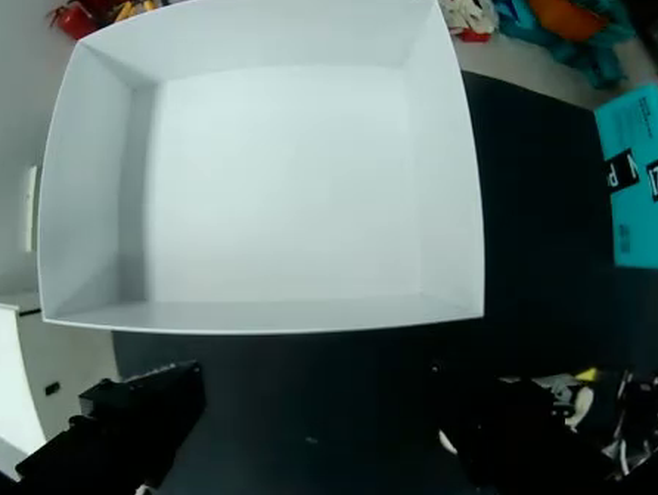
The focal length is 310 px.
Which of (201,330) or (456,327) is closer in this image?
(201,330)

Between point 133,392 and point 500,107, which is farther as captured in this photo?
point 500,107

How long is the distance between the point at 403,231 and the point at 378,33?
0.228 meters

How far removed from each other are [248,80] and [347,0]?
0.167 metres

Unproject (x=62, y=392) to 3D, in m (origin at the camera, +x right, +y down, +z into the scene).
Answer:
(-0.753, 0.405, 0.567)

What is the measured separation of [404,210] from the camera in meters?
0.350

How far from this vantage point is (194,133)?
0.337 meters

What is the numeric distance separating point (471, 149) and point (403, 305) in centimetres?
15.3

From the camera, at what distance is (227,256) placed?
13.26 inches

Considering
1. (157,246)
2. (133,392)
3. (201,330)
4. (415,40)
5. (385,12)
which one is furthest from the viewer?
(157,246)

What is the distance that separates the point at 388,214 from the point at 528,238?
20.5 cm

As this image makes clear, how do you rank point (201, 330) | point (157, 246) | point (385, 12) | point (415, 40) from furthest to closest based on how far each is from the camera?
point (157, 246)
point (415, 40)
point (385, 12)
point (201, 330)

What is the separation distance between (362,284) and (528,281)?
0.235 meters

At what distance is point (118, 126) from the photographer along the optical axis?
31.2 centimetres

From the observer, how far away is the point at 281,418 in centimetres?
33.6

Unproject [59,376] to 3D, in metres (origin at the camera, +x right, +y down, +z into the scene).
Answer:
(-0.756, 0.356, 0.574)

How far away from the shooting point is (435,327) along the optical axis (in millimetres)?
349

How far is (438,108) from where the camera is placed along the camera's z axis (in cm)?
26.1

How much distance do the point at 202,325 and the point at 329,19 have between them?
309mm

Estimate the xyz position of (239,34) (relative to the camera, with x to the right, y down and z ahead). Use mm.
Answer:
(-93, -232, 271)

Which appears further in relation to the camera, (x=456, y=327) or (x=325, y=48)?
(x=456, y=327)

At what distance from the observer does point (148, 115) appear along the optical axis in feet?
1.094

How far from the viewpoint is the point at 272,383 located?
0.336 meters
